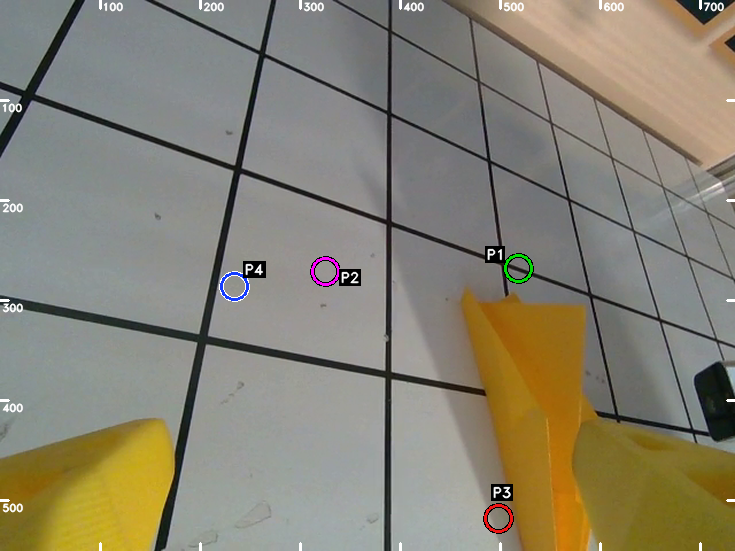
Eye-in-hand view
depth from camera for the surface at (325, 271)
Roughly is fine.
Approximately 26 cm.
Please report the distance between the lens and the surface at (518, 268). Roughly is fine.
Approximately 34 cm.
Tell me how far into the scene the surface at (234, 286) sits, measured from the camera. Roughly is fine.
Approximately 22 cm.
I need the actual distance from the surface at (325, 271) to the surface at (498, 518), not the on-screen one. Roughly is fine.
Approximately 17 cm.
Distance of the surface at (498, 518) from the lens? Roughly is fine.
Approximately 25 cm.
